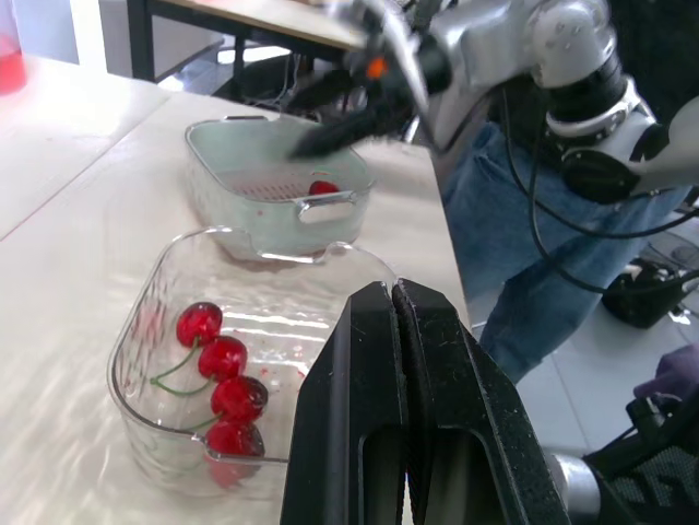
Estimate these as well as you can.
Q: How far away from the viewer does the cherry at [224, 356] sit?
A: Around 26.8 cm.
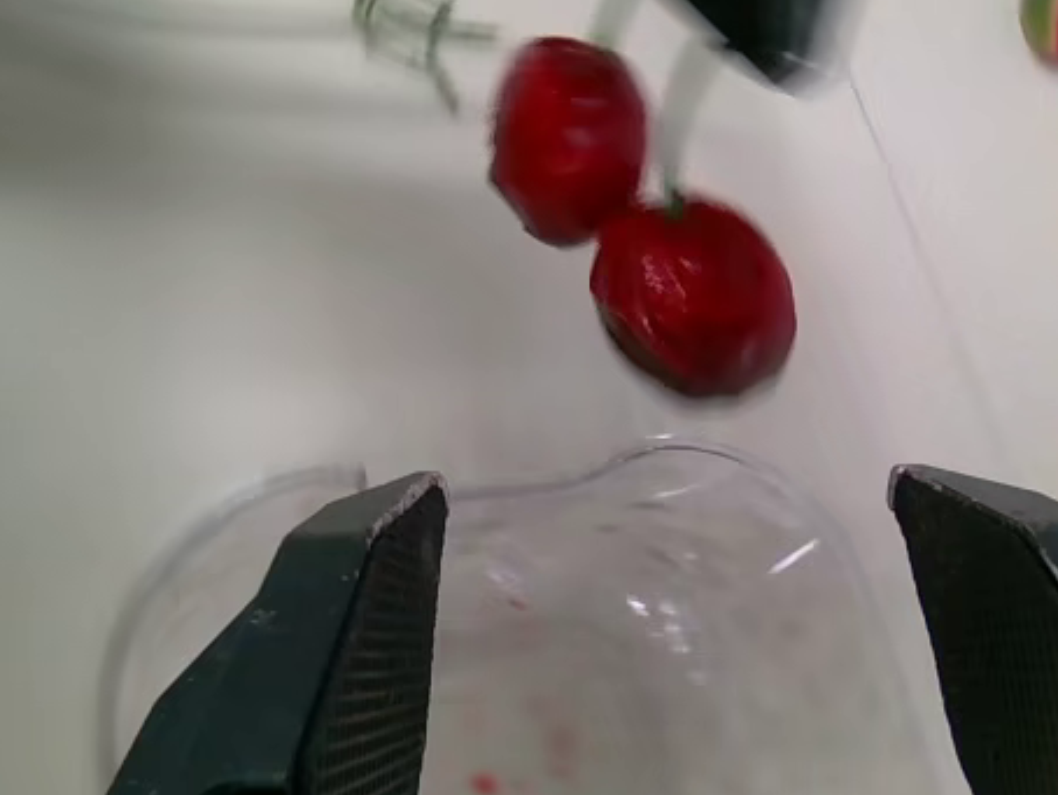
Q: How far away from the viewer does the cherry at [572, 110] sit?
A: Around 12.5 cm.
